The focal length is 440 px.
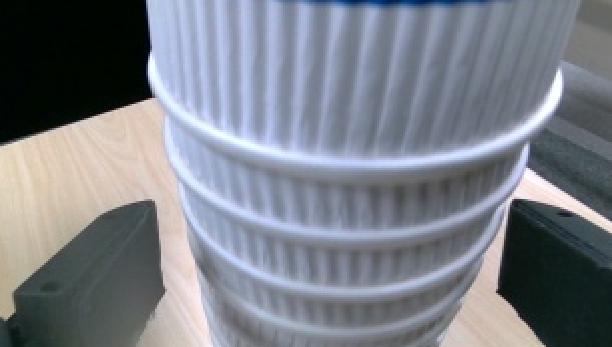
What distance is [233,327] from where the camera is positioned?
0.083 metres

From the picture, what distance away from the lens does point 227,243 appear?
0.067 metres

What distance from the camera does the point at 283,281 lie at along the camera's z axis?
0.067 meters

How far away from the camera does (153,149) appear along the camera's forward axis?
49.4cm

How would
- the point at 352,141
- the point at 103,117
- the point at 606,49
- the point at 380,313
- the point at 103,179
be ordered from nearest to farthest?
1. the point at 352,141
2. the point at 380,313
3. the point at 103,179
4. the point at 103,117
5. the point at 606,49

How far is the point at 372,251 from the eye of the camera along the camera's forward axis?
6.1cm

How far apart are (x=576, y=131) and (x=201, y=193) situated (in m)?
1.834

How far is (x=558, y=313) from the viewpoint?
3.20 inches

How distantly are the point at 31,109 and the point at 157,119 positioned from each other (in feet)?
2.367

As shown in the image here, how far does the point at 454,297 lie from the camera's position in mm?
78

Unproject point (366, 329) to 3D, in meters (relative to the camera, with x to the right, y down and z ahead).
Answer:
(0.010, 0.027, 0.074)

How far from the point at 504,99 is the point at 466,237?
0.024 m

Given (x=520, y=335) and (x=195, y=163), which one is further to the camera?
(x=520, y=335)

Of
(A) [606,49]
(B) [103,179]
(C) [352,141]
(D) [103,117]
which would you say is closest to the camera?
(C) [352,141]

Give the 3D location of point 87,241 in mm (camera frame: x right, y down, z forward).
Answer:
(-38, 12, 74)

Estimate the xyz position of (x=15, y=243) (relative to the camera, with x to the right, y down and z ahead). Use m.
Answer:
(-0.271, 0.065, 0.391)

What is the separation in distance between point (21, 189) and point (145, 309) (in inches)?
17.73

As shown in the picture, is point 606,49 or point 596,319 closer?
point 596,319

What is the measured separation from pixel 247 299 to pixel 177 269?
31.8 centimetres

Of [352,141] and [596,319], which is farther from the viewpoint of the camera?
[596,319]

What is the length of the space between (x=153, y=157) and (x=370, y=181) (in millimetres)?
467

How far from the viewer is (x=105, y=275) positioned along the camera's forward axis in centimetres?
6.8

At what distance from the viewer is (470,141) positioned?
0.174ft
